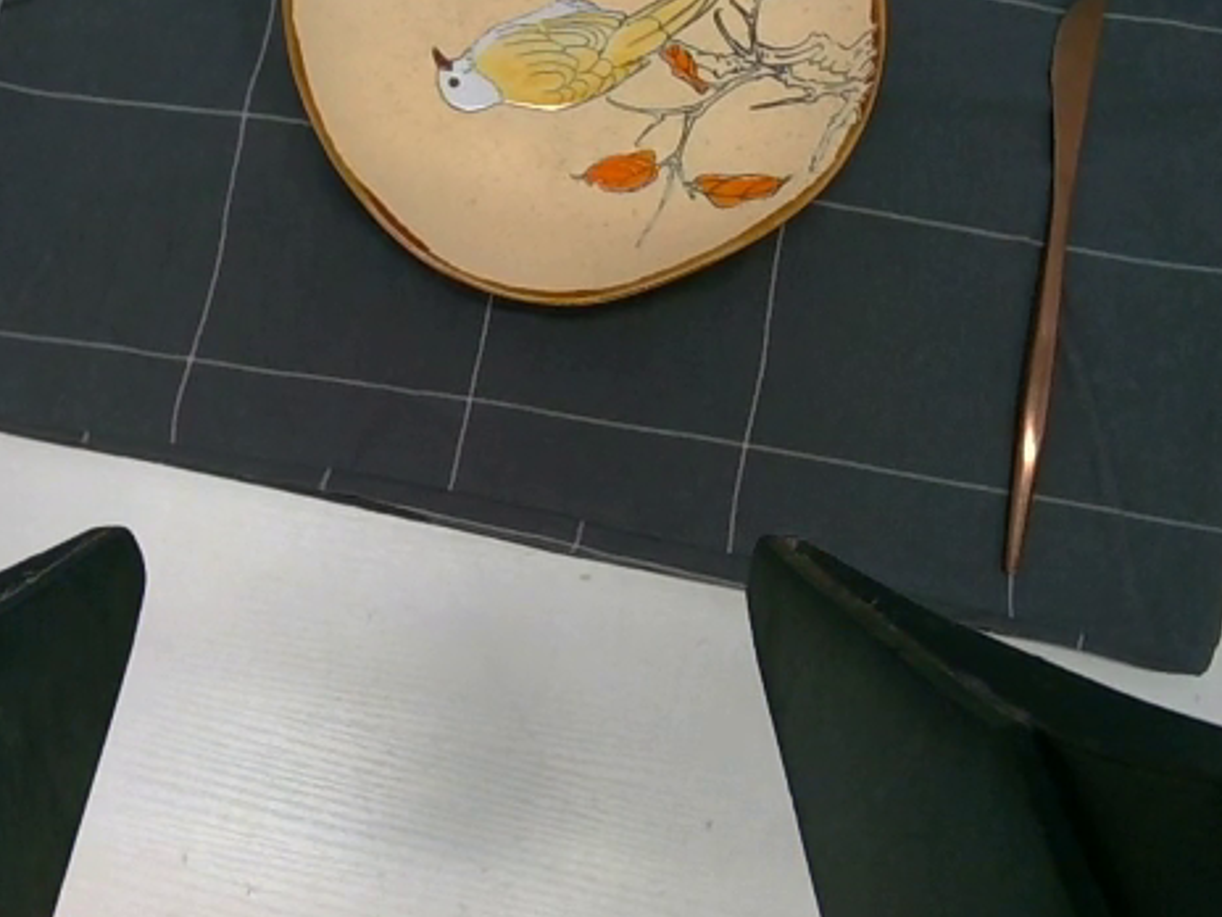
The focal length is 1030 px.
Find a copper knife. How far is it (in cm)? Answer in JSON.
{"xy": [1081, 25], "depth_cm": 36.1}
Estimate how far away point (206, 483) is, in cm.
35.9
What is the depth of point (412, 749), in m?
0.351
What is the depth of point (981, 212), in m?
0.357
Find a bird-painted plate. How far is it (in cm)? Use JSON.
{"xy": [583, 9], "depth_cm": 35.7}
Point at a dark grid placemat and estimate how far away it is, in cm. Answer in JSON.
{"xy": [143, 272], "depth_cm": 35.8}
